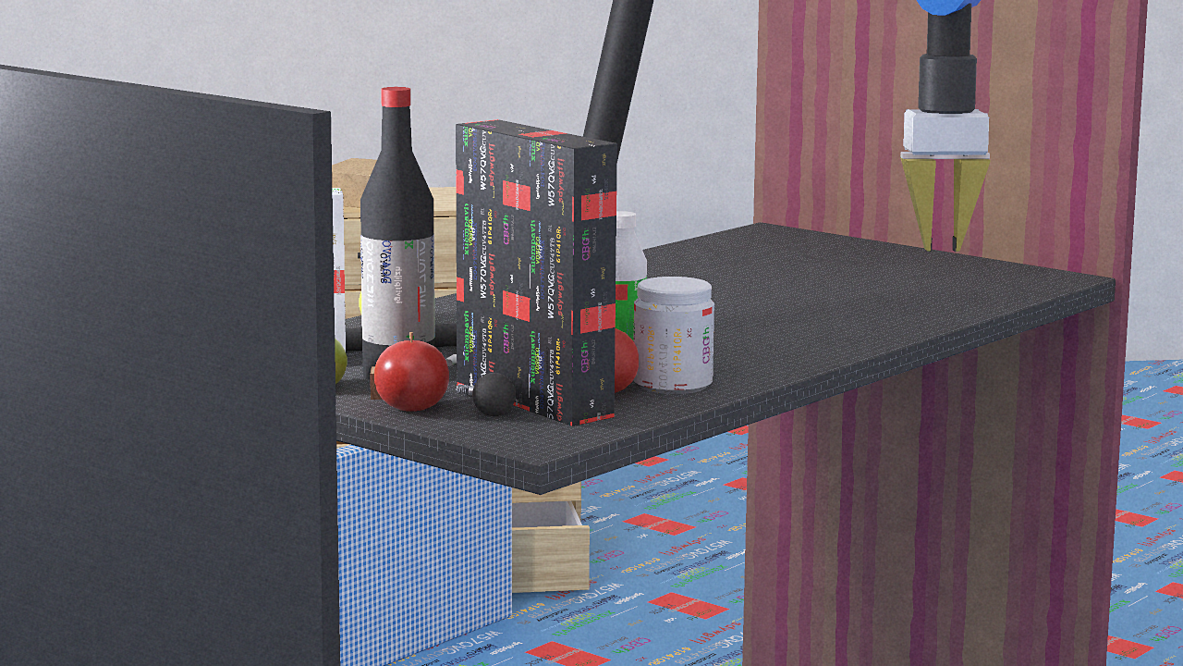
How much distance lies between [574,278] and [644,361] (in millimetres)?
188

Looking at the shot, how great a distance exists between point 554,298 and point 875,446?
1.089 metres

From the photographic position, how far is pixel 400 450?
230.7cm

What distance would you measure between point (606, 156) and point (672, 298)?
19.9cm

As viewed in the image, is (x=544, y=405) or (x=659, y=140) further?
(x=659, y=140)

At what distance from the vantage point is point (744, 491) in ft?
16.455

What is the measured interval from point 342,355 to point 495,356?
6.31 inches

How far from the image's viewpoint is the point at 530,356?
235.1cm

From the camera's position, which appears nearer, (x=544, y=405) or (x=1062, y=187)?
(x=544, y=405)

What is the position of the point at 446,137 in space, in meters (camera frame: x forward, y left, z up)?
(5.756, 0.349, 0.472)

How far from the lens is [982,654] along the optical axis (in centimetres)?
323.4

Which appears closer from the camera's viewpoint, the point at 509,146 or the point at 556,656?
the point at 509,146

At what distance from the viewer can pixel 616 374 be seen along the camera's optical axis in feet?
7.876

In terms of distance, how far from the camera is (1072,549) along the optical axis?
3114mm

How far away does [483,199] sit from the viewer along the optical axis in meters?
2.376

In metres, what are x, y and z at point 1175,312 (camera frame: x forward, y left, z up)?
(6.131, -1.502, 0.054)

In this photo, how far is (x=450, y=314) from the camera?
277.5 centimetres

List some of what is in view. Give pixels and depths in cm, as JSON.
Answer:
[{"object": "box", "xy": [537, 266], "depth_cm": 232.2}, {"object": "jar", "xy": [674, 335], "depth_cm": 241.6}]
